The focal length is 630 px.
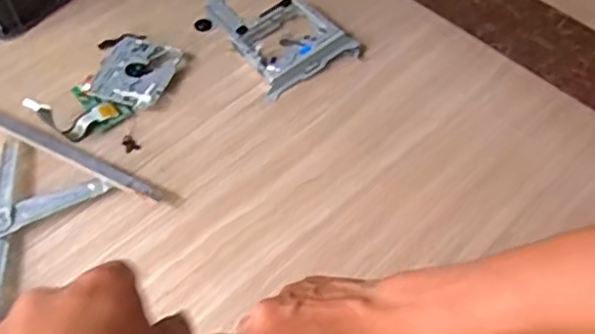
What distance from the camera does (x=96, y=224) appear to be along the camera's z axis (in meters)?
0.861

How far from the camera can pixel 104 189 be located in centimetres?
87.4

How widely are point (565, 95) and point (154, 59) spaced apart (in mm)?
640

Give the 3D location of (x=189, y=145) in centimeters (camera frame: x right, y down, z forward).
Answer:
(-16.4, -3.3, 94.9)

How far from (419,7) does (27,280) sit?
74.0cm

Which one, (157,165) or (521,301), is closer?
(521,301)

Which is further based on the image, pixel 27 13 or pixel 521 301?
pixel 27 13

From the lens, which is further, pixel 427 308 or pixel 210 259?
pixel 210 259

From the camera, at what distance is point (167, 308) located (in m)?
0.808

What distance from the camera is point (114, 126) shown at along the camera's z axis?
0.955 meters

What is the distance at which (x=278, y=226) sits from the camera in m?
0.846

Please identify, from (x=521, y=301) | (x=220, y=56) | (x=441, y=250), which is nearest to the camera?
(x=521, y=301)

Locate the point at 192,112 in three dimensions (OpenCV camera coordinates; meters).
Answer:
(-0.165, -0.085, 0.985)

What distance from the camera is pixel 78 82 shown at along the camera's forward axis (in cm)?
98.6

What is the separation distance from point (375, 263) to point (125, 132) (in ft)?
1.386

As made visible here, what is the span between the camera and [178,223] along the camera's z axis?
841 millimetres

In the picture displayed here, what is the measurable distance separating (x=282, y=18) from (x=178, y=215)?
0.403 metres

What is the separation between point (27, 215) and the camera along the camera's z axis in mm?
845

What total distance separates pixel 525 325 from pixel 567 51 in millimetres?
808

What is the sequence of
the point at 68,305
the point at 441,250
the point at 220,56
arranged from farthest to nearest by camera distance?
the point at 220,56 > the point at 441,250 > the point at 68,305

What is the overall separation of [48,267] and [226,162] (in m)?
0.283

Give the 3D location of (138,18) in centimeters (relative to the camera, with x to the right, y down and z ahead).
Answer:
(-27.6, -25.8, 108.5)

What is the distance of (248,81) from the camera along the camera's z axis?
1.003 metres
